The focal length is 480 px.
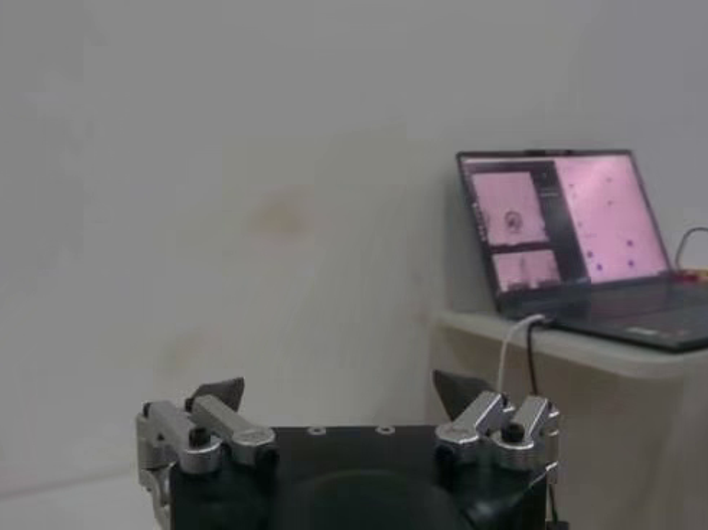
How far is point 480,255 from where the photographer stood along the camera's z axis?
0.722 m

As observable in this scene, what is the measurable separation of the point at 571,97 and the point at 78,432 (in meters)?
0.933

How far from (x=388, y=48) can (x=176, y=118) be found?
335 millimetres

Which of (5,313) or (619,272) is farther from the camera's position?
(619,272)

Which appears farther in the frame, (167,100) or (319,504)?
(167,100)

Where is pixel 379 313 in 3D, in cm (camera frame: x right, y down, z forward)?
(3.8, 7.3, 72.7)

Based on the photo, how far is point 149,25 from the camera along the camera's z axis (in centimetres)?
59.6

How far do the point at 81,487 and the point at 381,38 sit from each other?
0.736 m

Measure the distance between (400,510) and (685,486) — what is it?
1.171m

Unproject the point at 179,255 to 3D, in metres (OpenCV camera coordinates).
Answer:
(-0.233, -0.013, 0.617)

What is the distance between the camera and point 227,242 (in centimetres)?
63.9

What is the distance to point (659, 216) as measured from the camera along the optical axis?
37.29 inches

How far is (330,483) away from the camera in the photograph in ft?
0.431

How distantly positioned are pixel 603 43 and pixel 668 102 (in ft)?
0.613

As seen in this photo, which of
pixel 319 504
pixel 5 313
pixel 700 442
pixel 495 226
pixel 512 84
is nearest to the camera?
pixel 319 504

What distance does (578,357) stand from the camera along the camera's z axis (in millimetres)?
503

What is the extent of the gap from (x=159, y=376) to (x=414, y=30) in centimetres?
63.0

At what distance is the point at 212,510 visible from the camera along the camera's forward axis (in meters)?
0.121

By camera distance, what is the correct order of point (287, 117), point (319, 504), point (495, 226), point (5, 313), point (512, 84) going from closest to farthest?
point (319, 504), point (5, 313), point (287, 117), point (495, 226), point (512, 84)

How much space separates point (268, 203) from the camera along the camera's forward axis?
0.660 metres

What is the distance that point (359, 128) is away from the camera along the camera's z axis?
0.710 metres

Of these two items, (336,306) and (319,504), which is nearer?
(319,504)

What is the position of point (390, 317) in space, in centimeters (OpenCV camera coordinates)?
(5.3, 8.1, 73.3)
